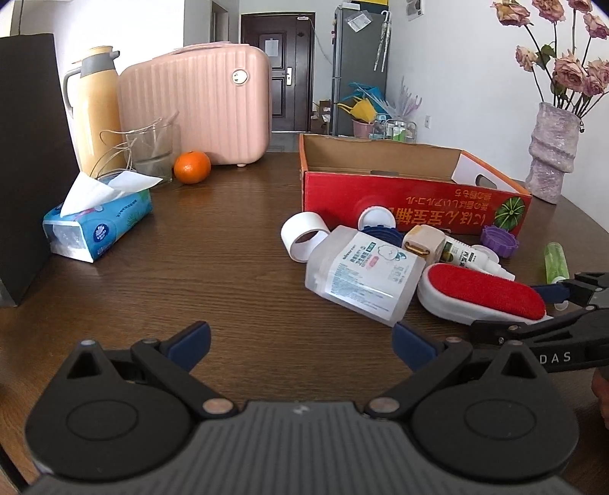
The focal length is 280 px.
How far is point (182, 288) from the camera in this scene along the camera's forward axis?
24.7 cm

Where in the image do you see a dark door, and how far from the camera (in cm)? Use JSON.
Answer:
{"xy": [280, 72], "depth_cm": 400.3}

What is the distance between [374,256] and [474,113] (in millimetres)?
1421

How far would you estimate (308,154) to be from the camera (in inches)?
19.85

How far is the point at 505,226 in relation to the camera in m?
0.332

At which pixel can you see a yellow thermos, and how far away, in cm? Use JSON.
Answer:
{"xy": [94, 110], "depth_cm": 42.8}

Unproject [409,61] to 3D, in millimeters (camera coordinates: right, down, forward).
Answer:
(908, -1619, 1880)

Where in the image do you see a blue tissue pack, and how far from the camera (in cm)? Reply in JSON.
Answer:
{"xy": [96, 224], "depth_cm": 26.3}

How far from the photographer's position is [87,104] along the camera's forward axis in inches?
16.32

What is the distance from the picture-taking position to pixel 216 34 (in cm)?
294.7

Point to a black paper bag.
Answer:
(26, 164)

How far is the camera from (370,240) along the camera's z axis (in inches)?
9.39

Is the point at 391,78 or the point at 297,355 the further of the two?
the point at 391,78

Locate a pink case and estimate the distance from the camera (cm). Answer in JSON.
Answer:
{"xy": [202, 103], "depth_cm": 44.2}

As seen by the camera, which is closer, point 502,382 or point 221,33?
point 502,382

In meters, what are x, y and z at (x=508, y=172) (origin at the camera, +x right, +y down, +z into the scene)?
(0.865, -0.341, 0.930)

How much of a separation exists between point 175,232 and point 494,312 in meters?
0.351

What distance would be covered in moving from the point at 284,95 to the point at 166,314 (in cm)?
482.7

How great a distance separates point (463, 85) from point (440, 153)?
3.840 feet

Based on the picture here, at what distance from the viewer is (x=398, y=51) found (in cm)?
210.3

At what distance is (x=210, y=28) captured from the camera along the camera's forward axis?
2.495 metres

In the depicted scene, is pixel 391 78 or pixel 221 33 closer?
pixel 391 78

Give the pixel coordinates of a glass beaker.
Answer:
(150,150)
